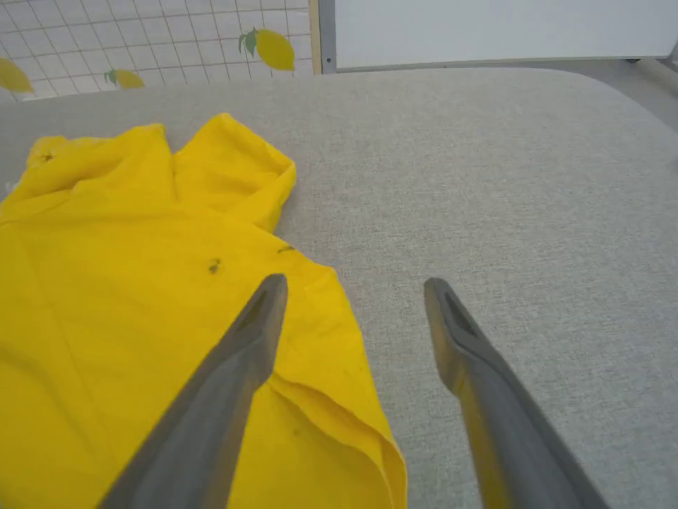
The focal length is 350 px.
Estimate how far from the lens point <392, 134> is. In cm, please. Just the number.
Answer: 27.9
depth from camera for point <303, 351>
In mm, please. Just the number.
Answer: 158
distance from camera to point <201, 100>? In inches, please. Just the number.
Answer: 12.5
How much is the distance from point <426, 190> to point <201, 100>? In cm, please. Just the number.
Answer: 22.6
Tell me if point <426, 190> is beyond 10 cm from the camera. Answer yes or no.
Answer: yes
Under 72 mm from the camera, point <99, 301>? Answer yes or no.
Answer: no
